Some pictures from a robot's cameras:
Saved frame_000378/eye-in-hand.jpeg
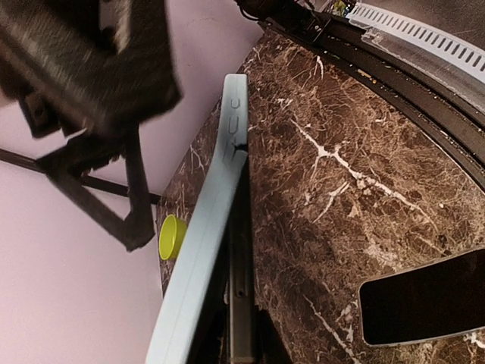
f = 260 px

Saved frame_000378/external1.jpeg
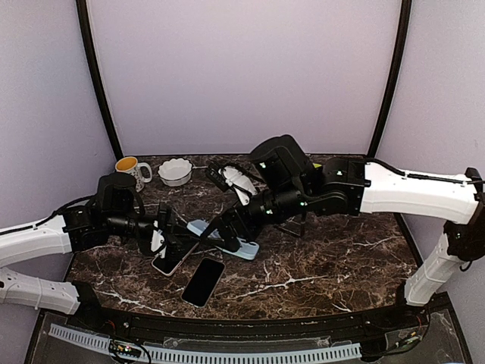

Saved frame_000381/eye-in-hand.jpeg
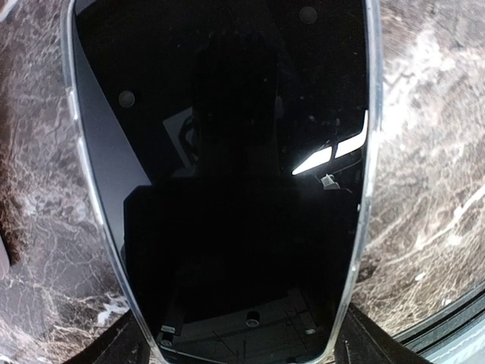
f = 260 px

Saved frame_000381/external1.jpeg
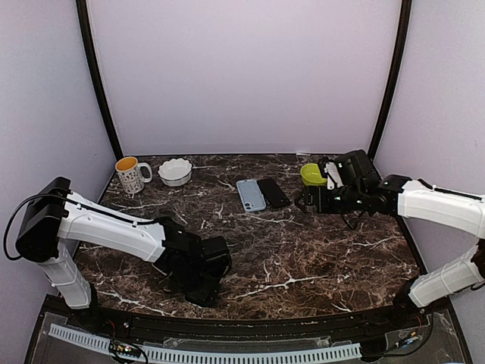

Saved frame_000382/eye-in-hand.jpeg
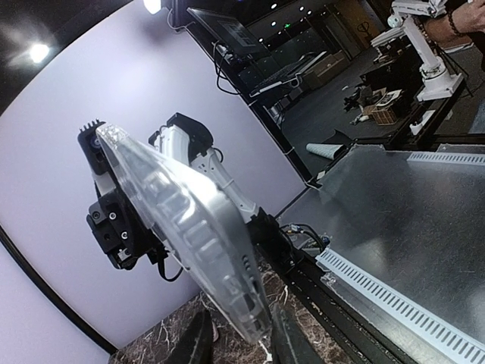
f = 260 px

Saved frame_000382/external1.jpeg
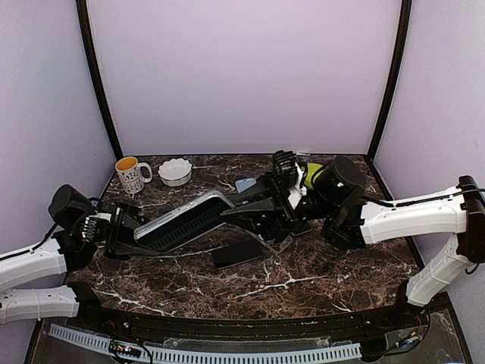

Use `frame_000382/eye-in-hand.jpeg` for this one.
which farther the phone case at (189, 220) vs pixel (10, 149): pixel (10, 149)
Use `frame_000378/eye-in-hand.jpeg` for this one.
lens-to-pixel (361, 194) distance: 28.3 centimetres
